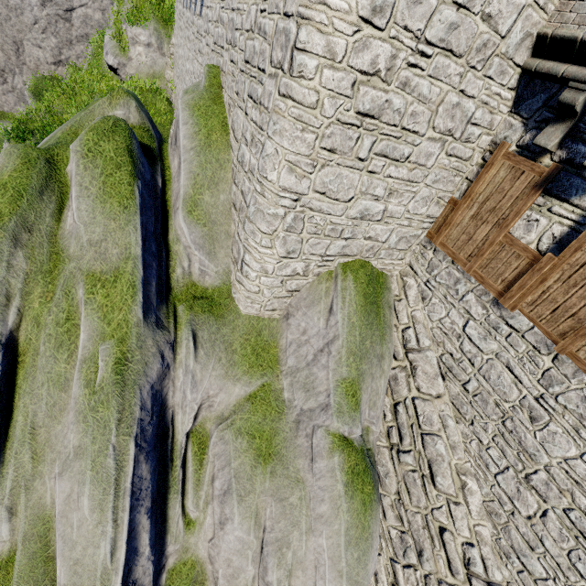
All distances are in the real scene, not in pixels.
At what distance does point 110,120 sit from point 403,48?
18.1 ft

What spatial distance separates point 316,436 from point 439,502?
3.23m

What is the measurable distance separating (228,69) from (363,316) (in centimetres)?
648

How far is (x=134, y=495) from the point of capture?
504 cm

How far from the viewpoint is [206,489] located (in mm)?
6527

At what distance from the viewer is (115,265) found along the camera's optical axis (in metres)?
5.29

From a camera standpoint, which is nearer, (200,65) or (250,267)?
(250,267)

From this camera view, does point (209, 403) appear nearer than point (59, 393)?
No

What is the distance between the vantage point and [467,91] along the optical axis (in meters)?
4.74

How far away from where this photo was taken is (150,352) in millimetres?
5371

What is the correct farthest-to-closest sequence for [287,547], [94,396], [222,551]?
[222,551]
[287,547]
[94,396]

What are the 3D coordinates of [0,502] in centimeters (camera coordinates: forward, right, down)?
(463, -462, 331)

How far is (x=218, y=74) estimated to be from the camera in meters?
7.45

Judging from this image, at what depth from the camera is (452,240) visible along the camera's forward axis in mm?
6316

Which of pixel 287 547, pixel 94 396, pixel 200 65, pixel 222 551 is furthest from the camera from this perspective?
pixel 200 65

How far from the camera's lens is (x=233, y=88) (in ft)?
21.2

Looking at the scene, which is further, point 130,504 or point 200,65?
point 200,65

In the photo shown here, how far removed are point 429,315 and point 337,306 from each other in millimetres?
2355

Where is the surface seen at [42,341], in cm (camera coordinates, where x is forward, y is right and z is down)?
(502, -429, 84)

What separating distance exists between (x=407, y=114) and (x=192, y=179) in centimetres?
453

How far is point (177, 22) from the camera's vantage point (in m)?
15.7

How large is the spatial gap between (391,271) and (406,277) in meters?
0.41

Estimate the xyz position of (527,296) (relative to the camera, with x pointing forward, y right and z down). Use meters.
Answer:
(5.06, 4.05, 0.06)
